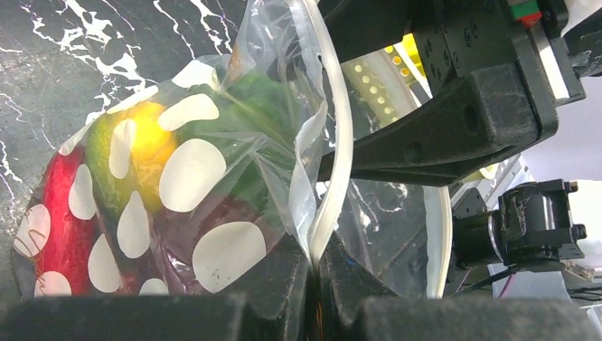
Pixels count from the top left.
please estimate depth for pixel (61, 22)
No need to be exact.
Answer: 28cm
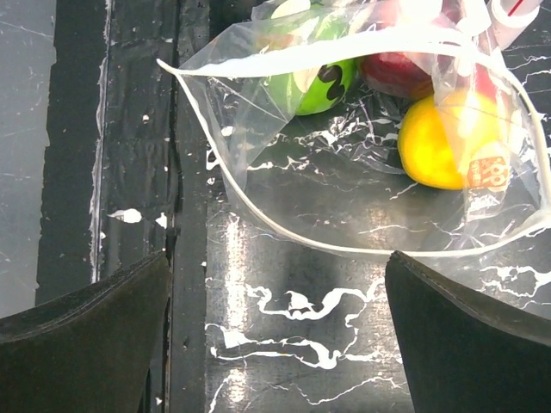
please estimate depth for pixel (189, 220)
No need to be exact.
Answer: 33cm
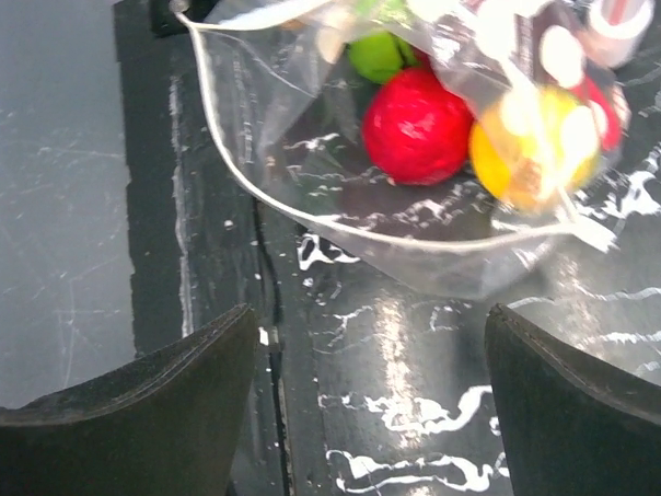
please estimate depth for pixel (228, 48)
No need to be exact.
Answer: 25cm
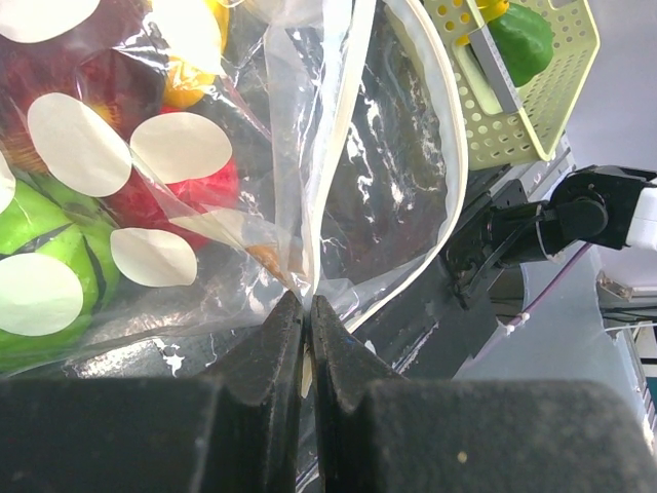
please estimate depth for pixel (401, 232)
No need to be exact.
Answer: 40cm
